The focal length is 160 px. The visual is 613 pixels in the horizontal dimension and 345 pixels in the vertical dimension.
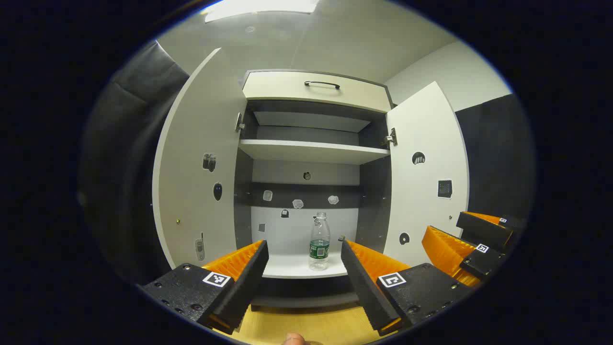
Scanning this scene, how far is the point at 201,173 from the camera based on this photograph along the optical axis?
21.1 centimetres

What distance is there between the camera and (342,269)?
15.86 inches

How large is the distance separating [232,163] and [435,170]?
48.7 cm

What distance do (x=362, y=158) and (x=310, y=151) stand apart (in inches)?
8.36

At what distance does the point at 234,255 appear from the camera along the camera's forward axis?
0.105m

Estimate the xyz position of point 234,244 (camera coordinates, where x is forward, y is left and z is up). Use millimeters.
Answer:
(346, 192, -212)

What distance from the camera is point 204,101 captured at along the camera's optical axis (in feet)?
0.595

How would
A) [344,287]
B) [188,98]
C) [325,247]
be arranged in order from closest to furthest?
[188,98] → [325,247] → [344,287]

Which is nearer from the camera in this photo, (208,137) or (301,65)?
(208,137)

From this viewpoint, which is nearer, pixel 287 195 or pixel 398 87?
pixel 287 195

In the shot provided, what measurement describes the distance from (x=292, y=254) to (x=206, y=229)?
43.4 centimetres

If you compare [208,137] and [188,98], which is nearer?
[188,98]

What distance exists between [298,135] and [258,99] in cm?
29.3

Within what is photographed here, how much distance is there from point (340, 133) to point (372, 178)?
29.1cm

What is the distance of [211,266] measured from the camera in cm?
7.9

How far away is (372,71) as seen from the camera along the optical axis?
152.7 cm

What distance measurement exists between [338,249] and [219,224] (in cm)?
51.2

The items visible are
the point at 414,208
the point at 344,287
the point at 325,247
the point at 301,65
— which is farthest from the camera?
the point at 301,65

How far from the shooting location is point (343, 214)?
653 mm

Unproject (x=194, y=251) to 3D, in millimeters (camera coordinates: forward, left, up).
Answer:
(159, 170, -132)

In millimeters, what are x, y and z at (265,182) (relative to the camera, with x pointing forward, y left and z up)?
(652, 175, -38)

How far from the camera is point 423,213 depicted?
10.70 inches

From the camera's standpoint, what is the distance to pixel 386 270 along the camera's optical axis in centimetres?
7.7
